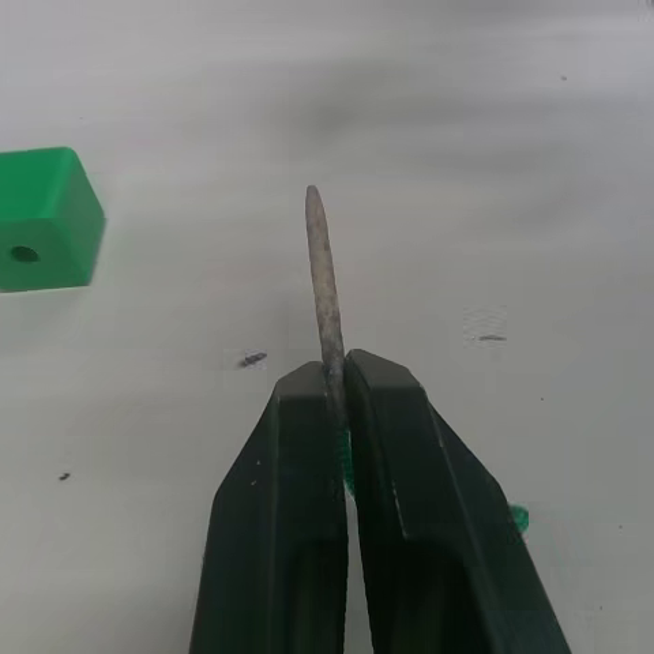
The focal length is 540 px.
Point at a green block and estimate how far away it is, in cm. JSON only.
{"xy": [30, 214], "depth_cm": 13.9}
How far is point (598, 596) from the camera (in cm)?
10.2
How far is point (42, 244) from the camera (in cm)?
14.5
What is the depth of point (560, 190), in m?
0.168
